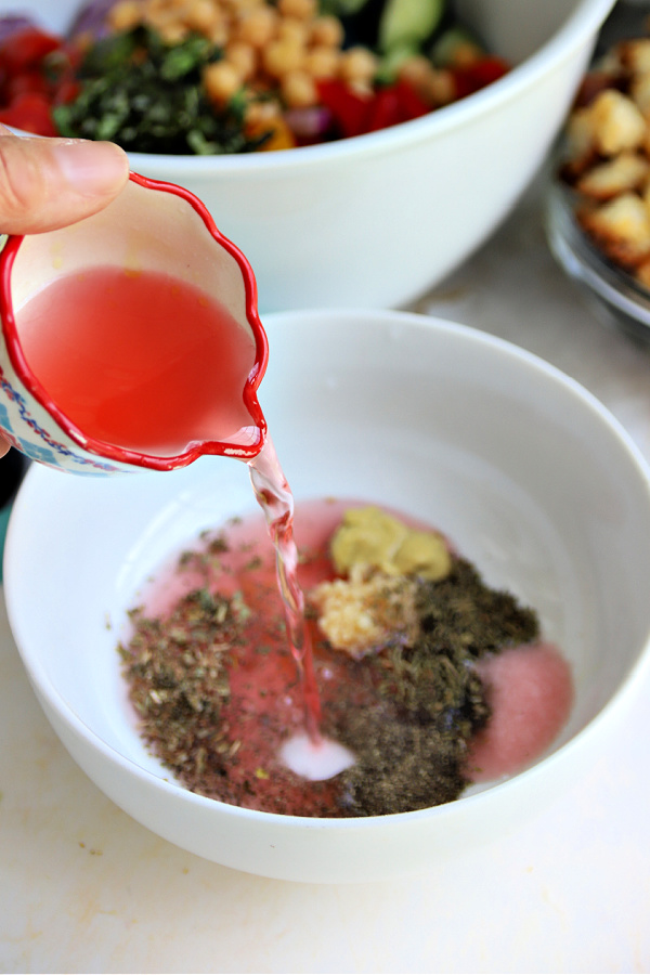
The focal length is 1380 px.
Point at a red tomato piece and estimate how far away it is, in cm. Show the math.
Location: (479, 75)
Opposite edges: (456, 86), (506, 62)
Size in pixels = √((506 − 456)² + (86 − 62)²) = 55 px
Real size ≈ 1.9 cm
Distance from the camera = focal length × real size / size in pixels = 1380 × 1.9 / 55 = 47.7 cm
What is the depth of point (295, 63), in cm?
48.4
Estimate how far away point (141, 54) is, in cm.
49.7
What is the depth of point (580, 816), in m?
0.376
